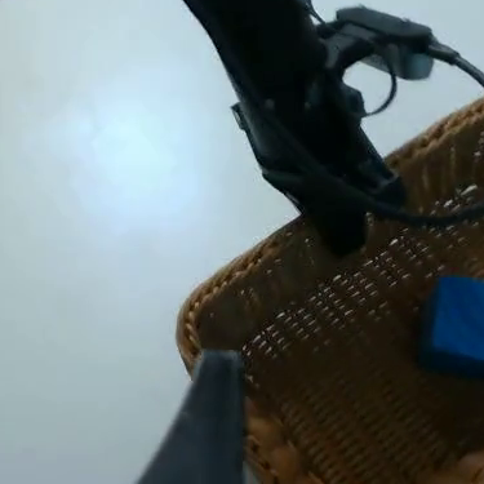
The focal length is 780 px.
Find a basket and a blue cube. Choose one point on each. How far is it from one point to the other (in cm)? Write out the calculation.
Basket: at (343, 407), depth: about 52.6 cm
Blue cube: at (469, 315), depth: about 50.7 cm
Gap across the image: about 10.0 cm
Depth gap = 52.6 - 50.7 = 1.9 cm
Distance = sqrt(gap across the image^2 + depth gap^2) = sqrt(10.0^2 + 1.9^2) = 10.2 cm
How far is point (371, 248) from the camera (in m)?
0.59
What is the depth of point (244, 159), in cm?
66.0
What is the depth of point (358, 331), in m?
0.56
